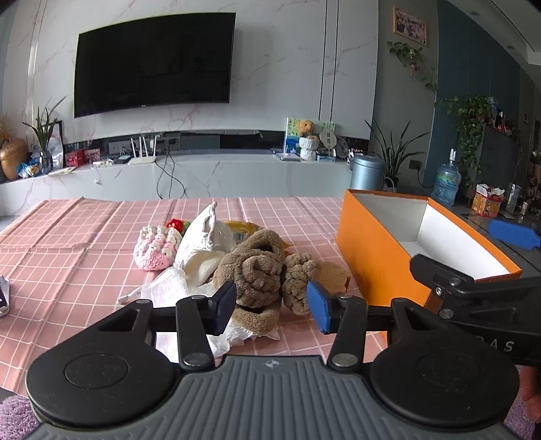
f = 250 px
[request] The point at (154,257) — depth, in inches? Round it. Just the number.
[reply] 15
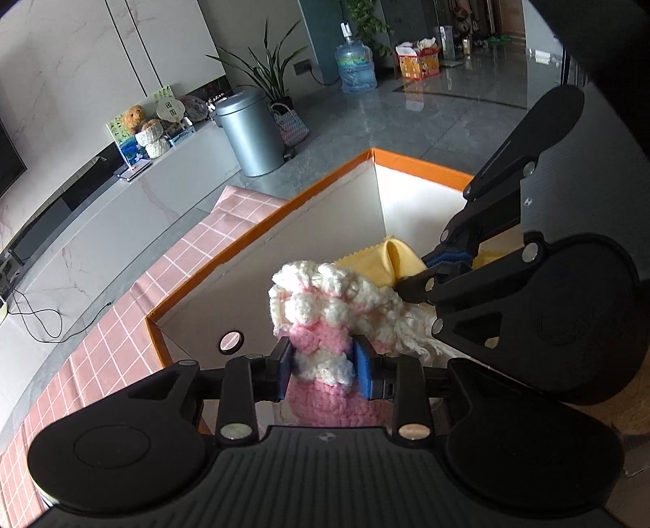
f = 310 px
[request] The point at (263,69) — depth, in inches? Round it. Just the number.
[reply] 56
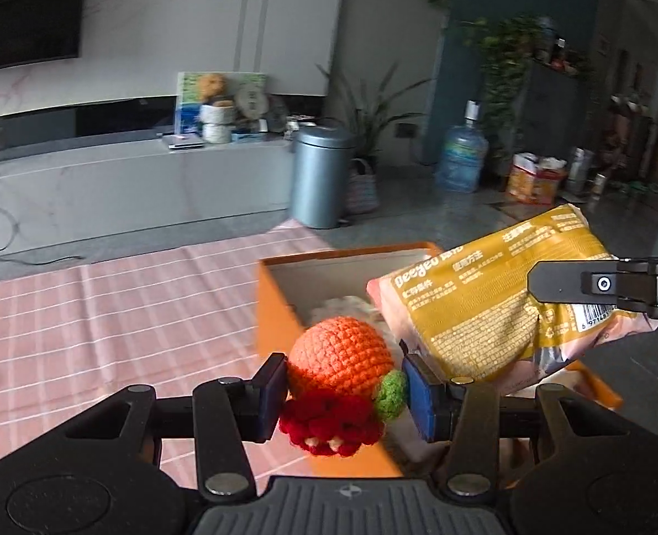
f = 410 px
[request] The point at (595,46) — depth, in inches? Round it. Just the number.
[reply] 113
